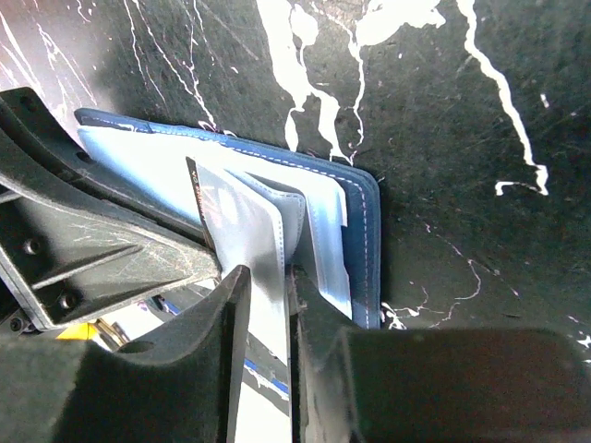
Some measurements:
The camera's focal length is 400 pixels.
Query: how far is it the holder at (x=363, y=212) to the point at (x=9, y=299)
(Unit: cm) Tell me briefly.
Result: Close to 16.0 centimeters.
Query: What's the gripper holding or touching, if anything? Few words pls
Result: a pale flap of the blue stitched wallet-like item
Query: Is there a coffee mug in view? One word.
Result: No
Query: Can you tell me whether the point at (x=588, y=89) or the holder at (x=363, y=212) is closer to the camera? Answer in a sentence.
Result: The point at (x=588, y=89) is closer.
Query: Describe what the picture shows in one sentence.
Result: Dark gripper parts reach in from the left and bottom around a blue stitched wallet-like item with pale inner flaps, on a black surface with white marble-like veins.
